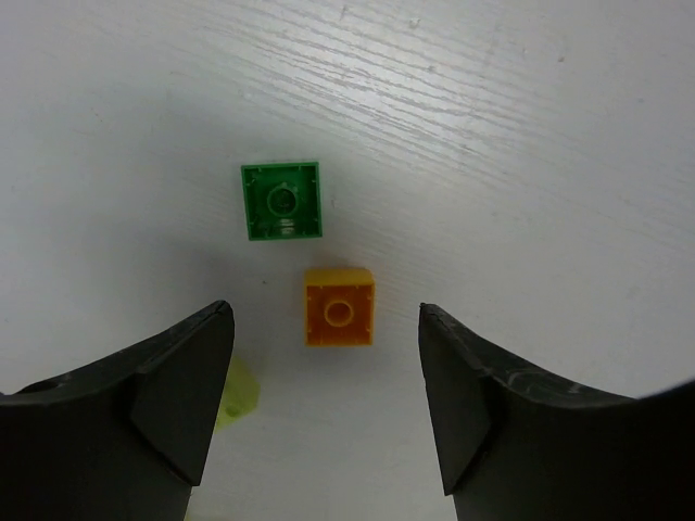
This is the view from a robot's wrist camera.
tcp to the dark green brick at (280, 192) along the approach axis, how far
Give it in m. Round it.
About 0.06 meters

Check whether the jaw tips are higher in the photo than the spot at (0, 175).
No

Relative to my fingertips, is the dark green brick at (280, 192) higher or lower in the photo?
Higher

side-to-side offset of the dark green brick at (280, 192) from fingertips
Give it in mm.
Left 20 millimeters

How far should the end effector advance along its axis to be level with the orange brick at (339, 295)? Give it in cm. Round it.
About 3 centimeters

